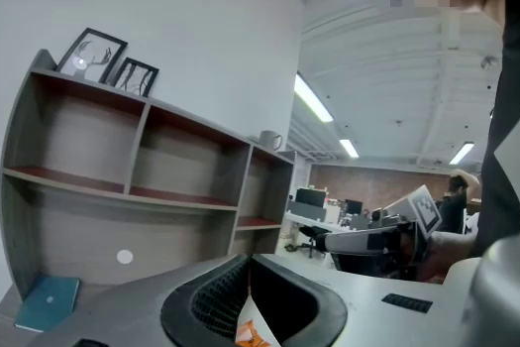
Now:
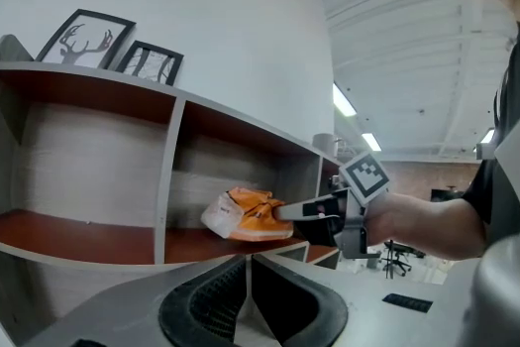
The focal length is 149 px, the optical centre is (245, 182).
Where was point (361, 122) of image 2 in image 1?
[340, 129]
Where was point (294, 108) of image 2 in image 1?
[246, 109]
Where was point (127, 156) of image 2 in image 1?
[114, 135]
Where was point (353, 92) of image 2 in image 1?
[332, 100]
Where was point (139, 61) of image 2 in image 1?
[128, 73]
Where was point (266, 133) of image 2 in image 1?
[203, 125]
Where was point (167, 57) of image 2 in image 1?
[148, 71]
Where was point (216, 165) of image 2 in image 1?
[174, 147]
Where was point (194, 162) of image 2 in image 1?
[160, 143]
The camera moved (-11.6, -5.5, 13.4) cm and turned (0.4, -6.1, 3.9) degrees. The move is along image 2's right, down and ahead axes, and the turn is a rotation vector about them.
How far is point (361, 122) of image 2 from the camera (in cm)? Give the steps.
Match in image 1: (340, 129)
Lens distortion: too large to triangulate
Depth ≈ 275.7 cm
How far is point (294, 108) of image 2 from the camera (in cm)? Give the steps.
Match in image 1: (246, 109)
Lens distortion: too large to triangulate
Depth ≈ 45.9 cm
